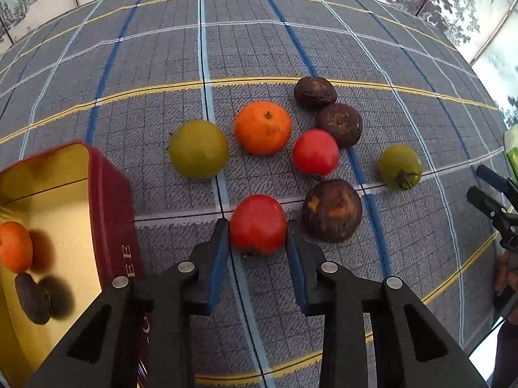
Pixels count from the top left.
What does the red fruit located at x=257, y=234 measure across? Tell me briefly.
The red fruit located at x=257, y=234 is roughly 29 millimeters across.

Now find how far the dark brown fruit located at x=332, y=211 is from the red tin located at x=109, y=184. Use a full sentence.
From the red tin located at x=109, y=184 to the dark brown fruit located at x=332, y=211 it is 125 millimeters.

